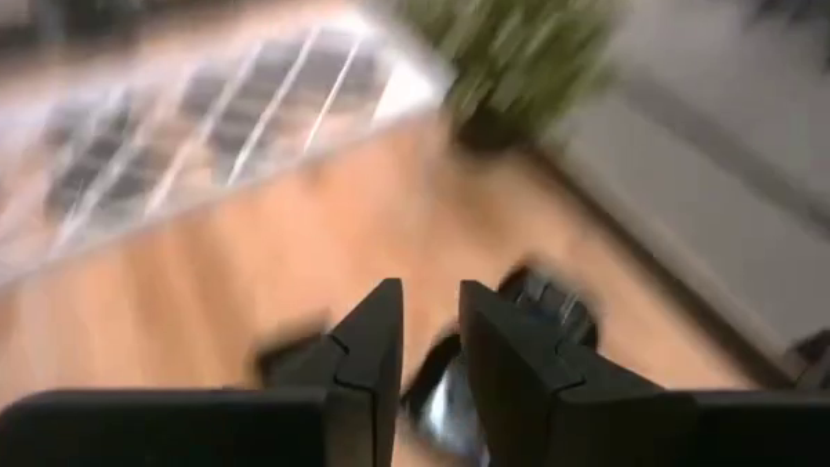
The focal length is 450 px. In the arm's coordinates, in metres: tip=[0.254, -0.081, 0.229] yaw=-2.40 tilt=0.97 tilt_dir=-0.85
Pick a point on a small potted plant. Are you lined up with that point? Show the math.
Small potted plant: at (515, 24)
Spot straight below the gripper: (396, 447)
Offset right in the picture ≈ 0.078 m
Offset up in the picture ≈ 0.239 m
Picture right, in the arm's axes = (cos(yaw), sin(yaw)) = (cos(-2.40), sin(-2.40)) = (-0.737, -0.675)
Picture up, in the arm's axes = (-sin(yaw), cos(yaw)) = (0.675, -0.737)
Move = offset right × picture right + offset up × picture up = 0.078 × (-0.737, -0.675) + 0.239 × (0.675, -0.737) = (0.104, -0.229) m
Goal = tip + move = (0.254, -0.081) + (0.104, -0.229) = (0.358, -0.310) m
Length of the move = √(0.104² + (-0.229)²) = 0.252 m
Lined up (within 0.02 m)? 0.252 ≥ 0.02, so no
